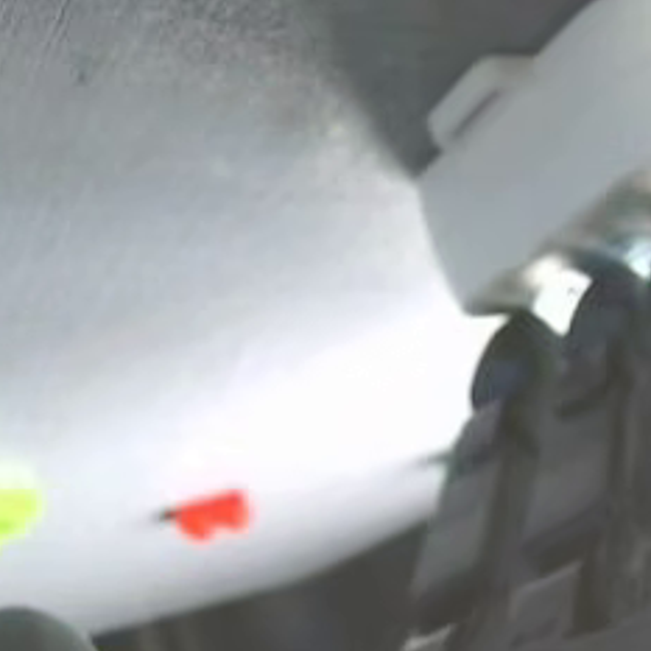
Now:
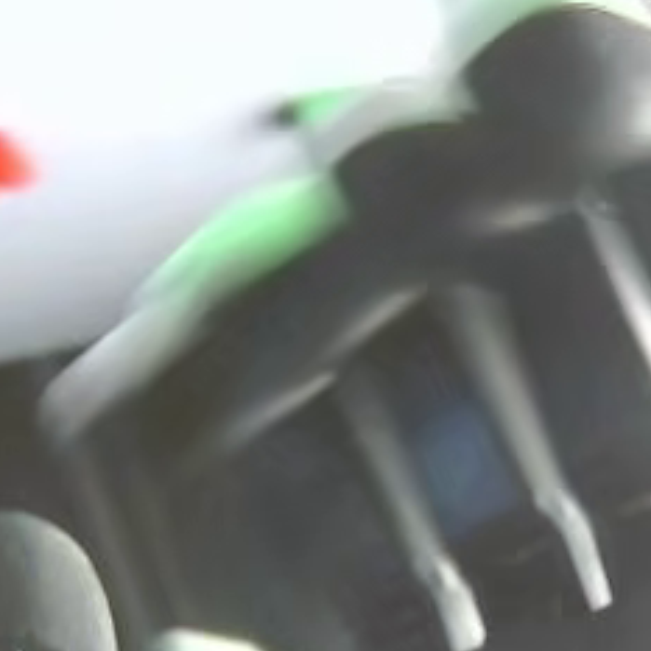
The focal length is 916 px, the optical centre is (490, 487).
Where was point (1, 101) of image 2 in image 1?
[257, 472]
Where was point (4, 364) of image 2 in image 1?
[112, 633]
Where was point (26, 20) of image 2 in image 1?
[312, 427]
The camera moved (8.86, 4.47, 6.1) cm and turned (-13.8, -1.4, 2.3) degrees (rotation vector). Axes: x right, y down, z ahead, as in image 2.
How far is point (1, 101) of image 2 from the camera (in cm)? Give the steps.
In image 1: (257, 472)
Lens distortion: small
With the camera's turn undone = (257, 472) rotated by (13.8, 1.4, -2.3) degrees = (269, 256)
Shift in x = 269 - 1 = 268 px
Pixels from centre = 269 - 490 = -221 px
Depth = (focal length * move right - pixels from centre * move ahead) / shift = (916 * 8.86 - (-221) * 6.1) / 268 = (8115.76 - (-1348.1)) / 268 = 9463.86 / 268 = 35.3 cm
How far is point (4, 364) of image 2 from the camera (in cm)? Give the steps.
In image 1: (112, 633)
Lens distortion: small
With the camera's turn undone = (112, 633) rotated by (13.8, 1.4, -2.3) degrees = (144, 425)
Shift in x = 144 - 4 = 140 px
Pixels from centre = 144 - 490 = -346 px
Depth = (focal length * move right - pixels from centre * move ahead) / shift = (916 * 8.86 - (-346) * 6.1) / 140 = (8115.76 - (-2110.6)) / 140 = 10226.36 / 140 = 73.0 cm
